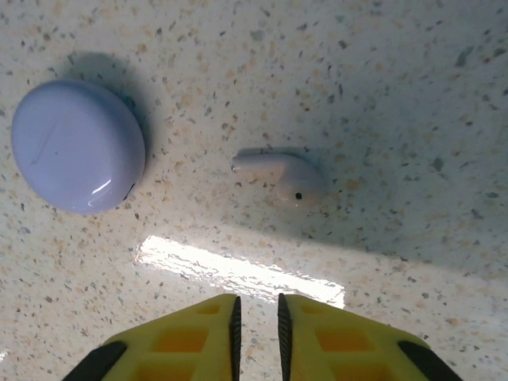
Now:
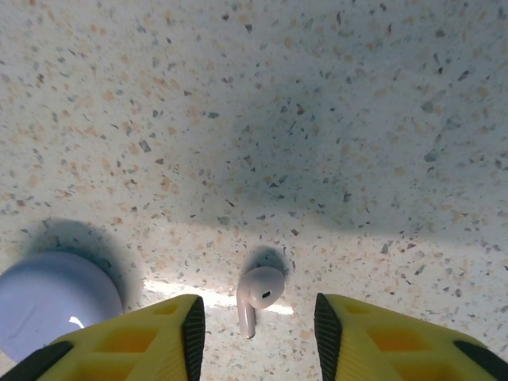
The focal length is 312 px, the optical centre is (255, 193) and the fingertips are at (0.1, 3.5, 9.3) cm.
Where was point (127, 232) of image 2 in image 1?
[152, 62]
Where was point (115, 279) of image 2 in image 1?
[140, 121]
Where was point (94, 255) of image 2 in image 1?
[118, 94]
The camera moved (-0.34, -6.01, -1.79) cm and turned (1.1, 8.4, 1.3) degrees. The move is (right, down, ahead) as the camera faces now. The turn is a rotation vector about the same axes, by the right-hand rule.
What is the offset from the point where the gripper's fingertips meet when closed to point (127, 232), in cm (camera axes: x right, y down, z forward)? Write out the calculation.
Same point in image 1: (152, 62)
Lens distortion: small
Without the rotation = (152, 62) rotated by (-1.1, -8.4, -1.3) degrees = (96, 64)
Parallax in y = 64 - 232 = -168 px
Pixels from centre = 64 - 193 = -129 px
Depth = (focal length * move down - pixels from centre * move ahead) / parallax = (312 * (-6.01) - (-129) * (-1.79)) / (-168) = (-1875.12 - 230.91) / (-168) = -2106.03 / (-168) = 12.5 cm
Right of the camera = (x - centre x) * depth / focal length = (127 - 255) * 12.5 / 312 = -5.1 cm
Down from the camera = (y - centre y) * depth / focal length = (232 - 193) * 12.5 / 312 = 1.6 cm
Offset = (right, down, depth) - fingertips = (-5.1, 1.6, 12.5) - (0.1, 3.5, 9.3) = (-5.2, -1.9, 3.2) cm
Is that point where the fingertips would close? no
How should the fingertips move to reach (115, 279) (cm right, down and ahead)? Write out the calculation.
Same point in image 1: (140, 121)
Lens distortion: small
Without the rotation = (140, 121) rotated by (-1.1, -8.4, -1.3) degrees = (84, 126)
Parallax in y = 126 - 279 = -153 px
Pixels from centre = 126 - 193 = -67 px
Depth = (focal length * move down - pixels from centre * move ahead) / parallax = (312 * (-6.01) - (-67) * (-1.79)) / (-153) = (-1875.12 - 119.93) / (-153) = -1995.05 / (-153) = 13.0 cm
Right of the camera = (x - centre x) * depth / focal length = (115 - 255) * 13.0 / 312 = -5.8 cm
Down from the camera = (y - centre y) * depth / focal length = (279 - 193) * 13.0 / 312 = 3.6 cm
Offset = (right, down, depth) - fingertips = (-5.8, 3.6, 13.0) - (0.1, 3.5, 9.3) = (-5.9, 0.1, 3.7) cm
Is that point where the fingertips would close? no
